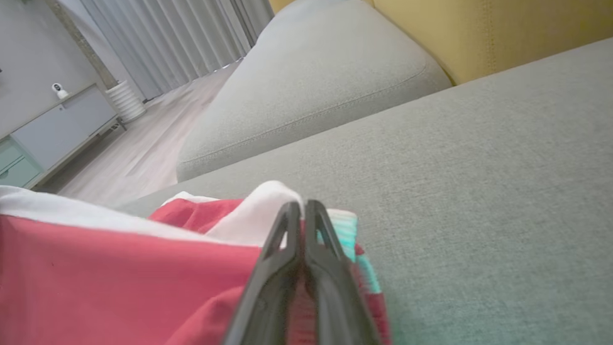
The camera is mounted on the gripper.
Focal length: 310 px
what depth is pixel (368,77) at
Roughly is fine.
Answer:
55 cm
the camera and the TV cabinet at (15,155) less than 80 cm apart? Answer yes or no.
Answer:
no
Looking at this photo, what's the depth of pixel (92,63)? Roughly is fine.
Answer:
300 cm
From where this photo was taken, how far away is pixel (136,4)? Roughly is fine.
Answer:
338 cm
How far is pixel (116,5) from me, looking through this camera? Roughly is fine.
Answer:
338 cm
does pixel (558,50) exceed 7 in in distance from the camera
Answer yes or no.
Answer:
yes
